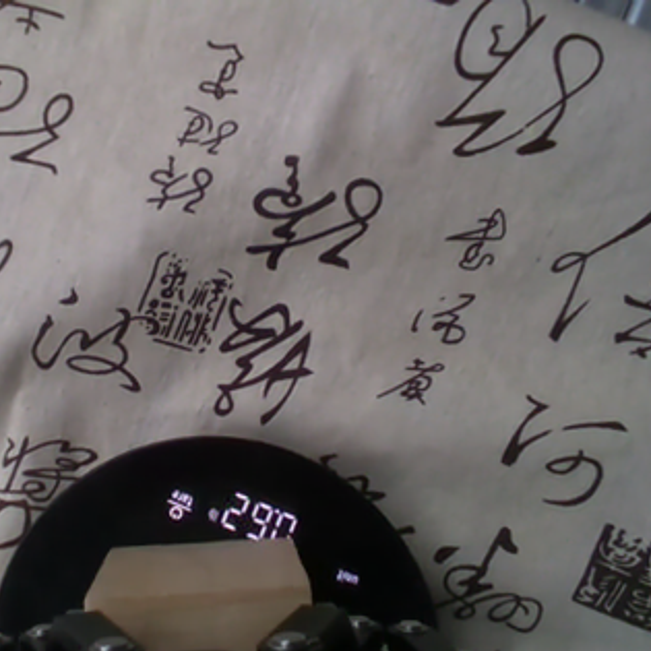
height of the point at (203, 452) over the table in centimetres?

Approx. 1.7cm

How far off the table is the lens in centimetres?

Approx. 31.4cm

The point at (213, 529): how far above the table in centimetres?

Approx. 1.8cm

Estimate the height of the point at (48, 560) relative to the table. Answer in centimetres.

Approx. 1.8cm

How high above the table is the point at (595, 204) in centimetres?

Approx. 0.0cm

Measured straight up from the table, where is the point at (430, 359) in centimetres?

Approx. 0.0cm

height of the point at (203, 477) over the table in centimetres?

Approx. 1.8cm

